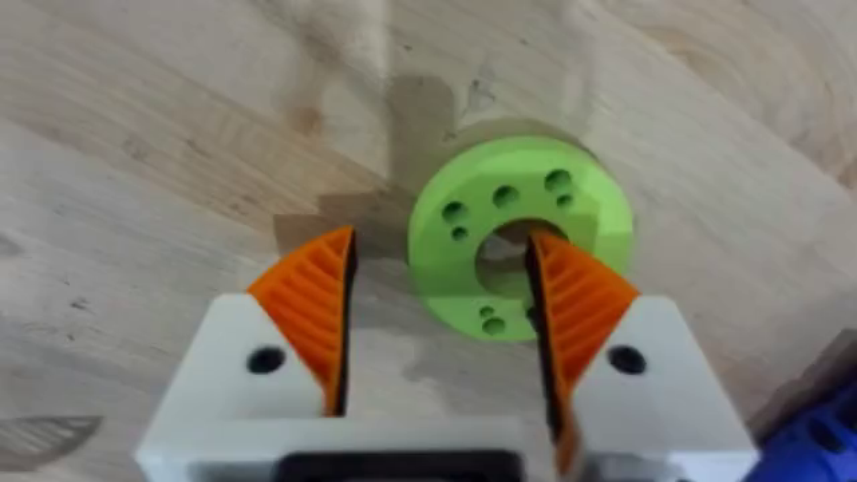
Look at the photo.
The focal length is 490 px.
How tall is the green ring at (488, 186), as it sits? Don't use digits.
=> Two centimetres
